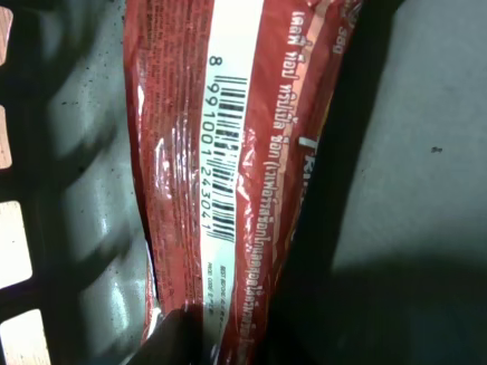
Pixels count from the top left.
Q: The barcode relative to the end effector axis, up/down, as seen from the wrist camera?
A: up: 49mm
